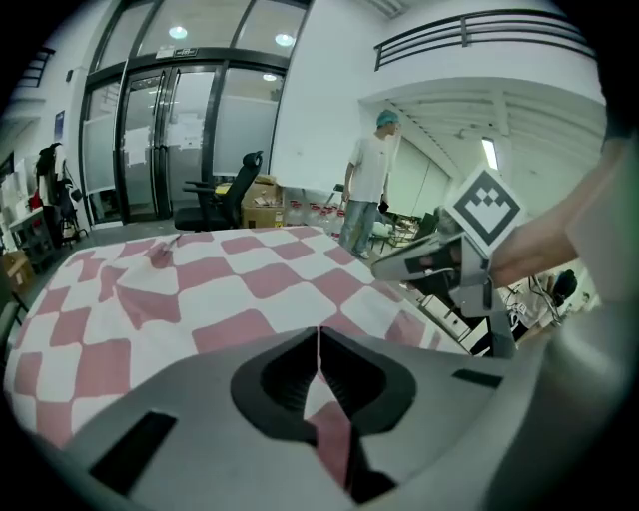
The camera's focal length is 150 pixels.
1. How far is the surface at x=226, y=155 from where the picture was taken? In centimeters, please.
180.5 centimeters
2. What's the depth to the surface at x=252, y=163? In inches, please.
46.2 inches
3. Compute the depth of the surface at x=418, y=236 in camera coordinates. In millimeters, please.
4228 millimeters
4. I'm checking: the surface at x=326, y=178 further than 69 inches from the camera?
Yes
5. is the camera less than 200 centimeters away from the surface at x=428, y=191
No
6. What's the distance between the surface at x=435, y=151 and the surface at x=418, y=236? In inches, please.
99.6 inches
